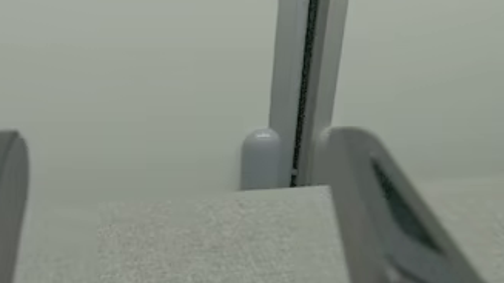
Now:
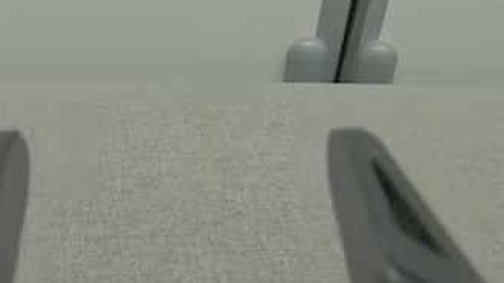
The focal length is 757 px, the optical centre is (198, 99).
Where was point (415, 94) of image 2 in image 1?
hidden
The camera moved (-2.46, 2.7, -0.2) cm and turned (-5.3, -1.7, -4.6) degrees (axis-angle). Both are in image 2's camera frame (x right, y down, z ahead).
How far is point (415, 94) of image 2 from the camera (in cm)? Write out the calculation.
Same point in image 1: hidden, so can't triangulate
Depth ≈ 43.4 cm
